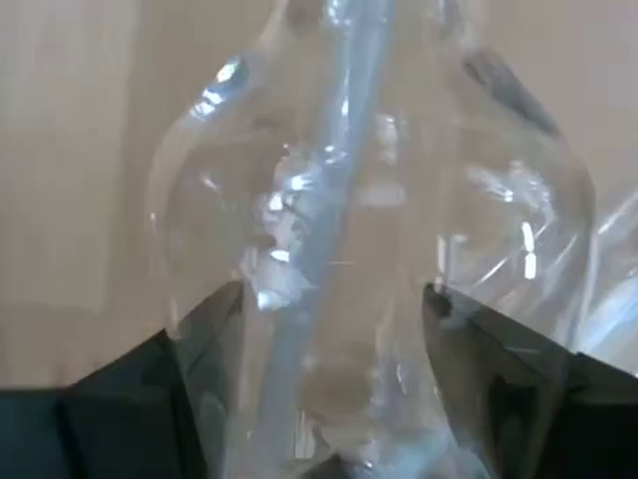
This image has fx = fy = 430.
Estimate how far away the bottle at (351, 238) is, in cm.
18.6
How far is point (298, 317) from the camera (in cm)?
17.6
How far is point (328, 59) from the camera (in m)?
0.17
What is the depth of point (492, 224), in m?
0.18
